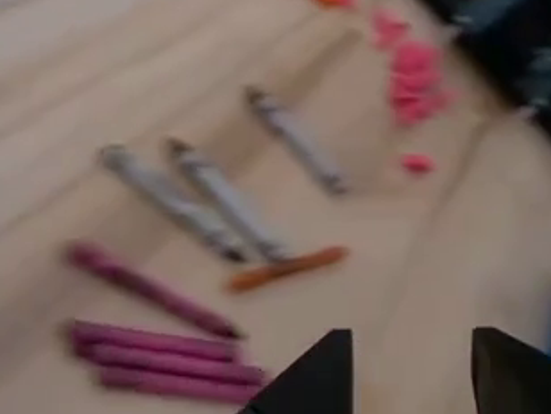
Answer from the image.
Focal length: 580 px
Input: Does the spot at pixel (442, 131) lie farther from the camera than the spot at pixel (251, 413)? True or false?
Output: True
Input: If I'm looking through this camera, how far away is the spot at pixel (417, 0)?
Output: 56.3 centimetres
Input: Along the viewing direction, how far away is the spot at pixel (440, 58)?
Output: 53.3 centimetres
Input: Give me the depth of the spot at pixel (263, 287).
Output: 32.1 centimetres
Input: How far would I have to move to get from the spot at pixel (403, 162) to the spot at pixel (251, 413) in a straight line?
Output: 37.8 centimetres
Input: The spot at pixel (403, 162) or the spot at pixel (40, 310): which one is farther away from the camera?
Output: The spot at pixel (403, 162)
